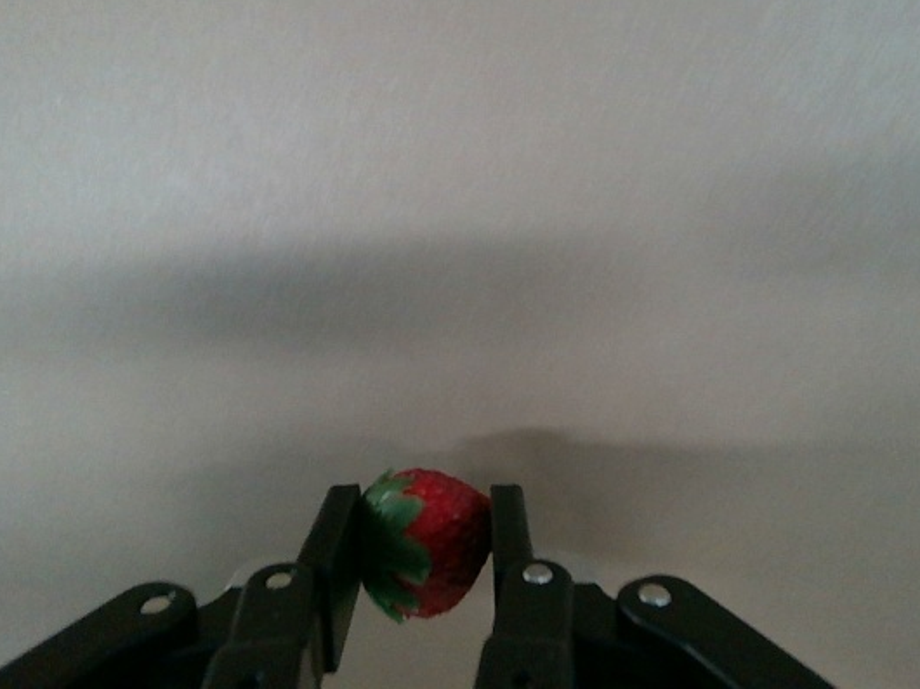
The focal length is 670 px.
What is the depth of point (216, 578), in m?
0.211
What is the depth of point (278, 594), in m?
0.112
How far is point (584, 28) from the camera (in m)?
0.169
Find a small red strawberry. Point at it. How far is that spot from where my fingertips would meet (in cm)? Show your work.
Where the fingertips would meet: at (425, 519), depth ≈ 16.4 cm
Small red strawberry: at (424, 519), depth ≈ 14.6 cm
Ahead = object depth - fingertip depth = 14.6 - 16.4 = -1.8 cm
Right of the fingertips ≈ 0.1 cm
Down from the fingertips ≈ -0.7 cm
Distance = √(ahead² + right² + down²) = √((-1.8)² + 0.1² + (-0.7)²) = 1.9 cm
